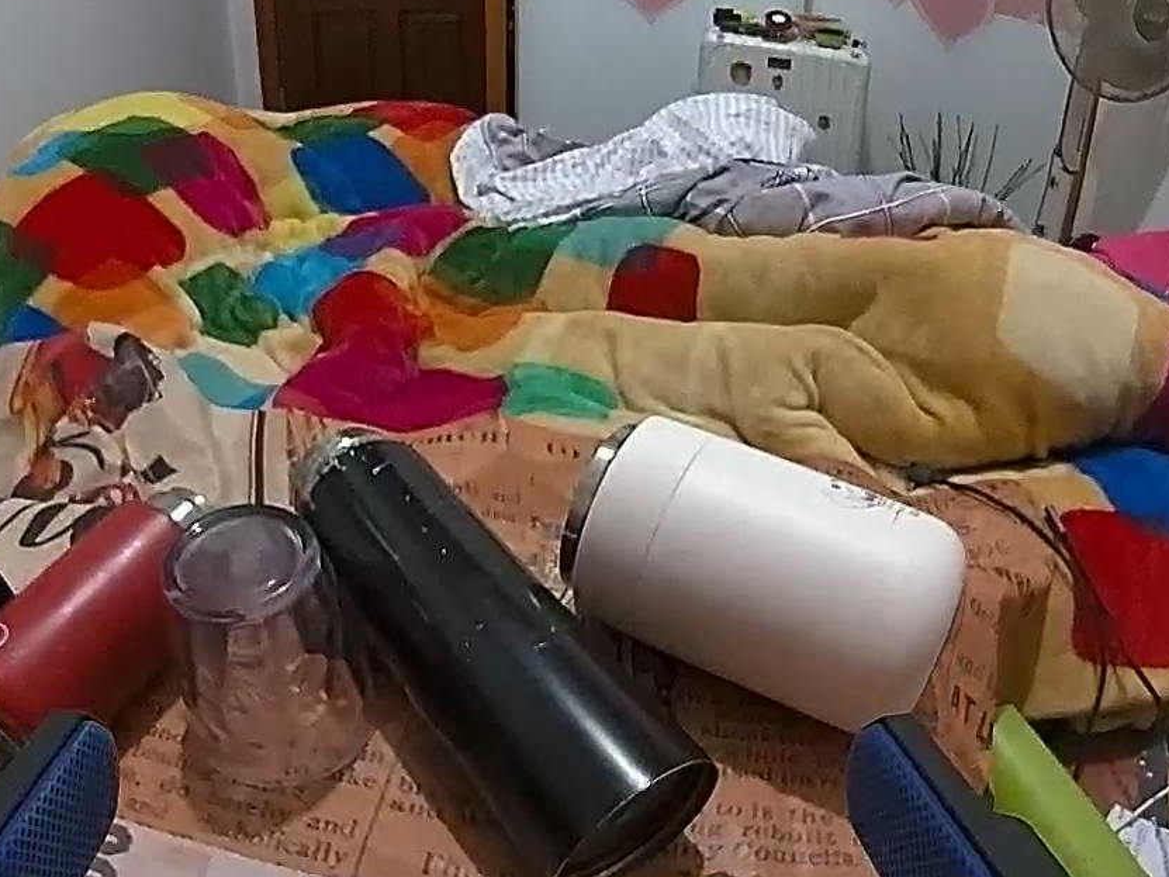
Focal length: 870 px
(1) To keep a tool well away from the white tumbler, on which side of the black flask should it wait, left or right in the image?
Solution: left
(2) A mislabeled point sits on the white tumbler although it was supposed to mark the black flask. Is the mistake an offset to the left or right?
Solution: right
